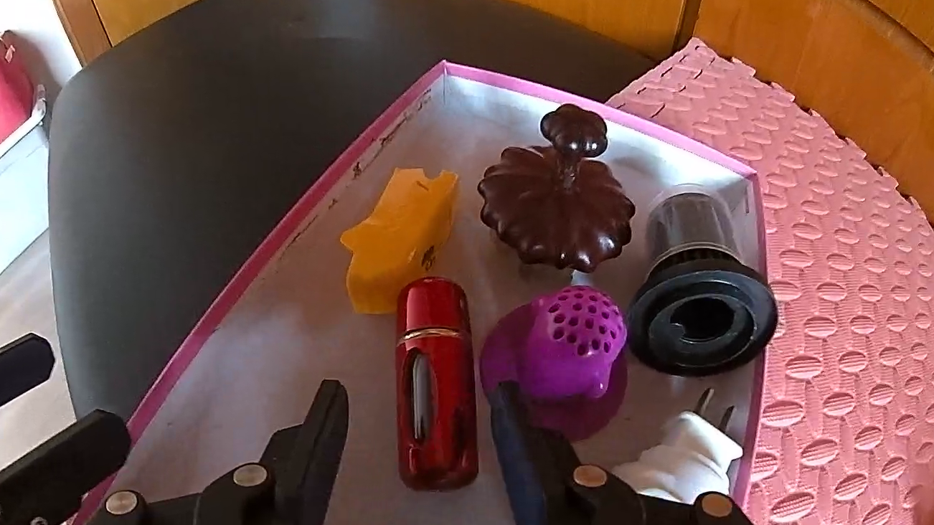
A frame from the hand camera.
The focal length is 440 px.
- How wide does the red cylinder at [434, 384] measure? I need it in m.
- Close to 0.023 m.
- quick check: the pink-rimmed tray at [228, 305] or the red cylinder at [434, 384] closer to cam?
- The red cylinder sits closer.
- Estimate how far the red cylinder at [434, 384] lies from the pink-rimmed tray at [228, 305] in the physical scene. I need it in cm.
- Estimated: 8.0 cm.
